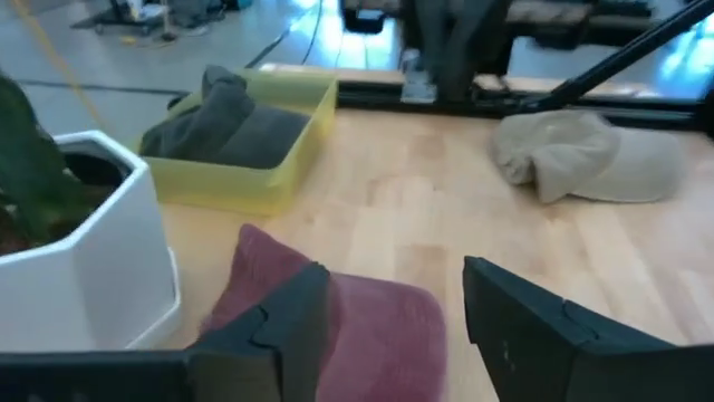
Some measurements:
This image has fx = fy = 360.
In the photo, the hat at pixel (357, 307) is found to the left of the gripper.
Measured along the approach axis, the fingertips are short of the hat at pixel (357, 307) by 127 mm.
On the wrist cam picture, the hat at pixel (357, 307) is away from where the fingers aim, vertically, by 106 mm down.
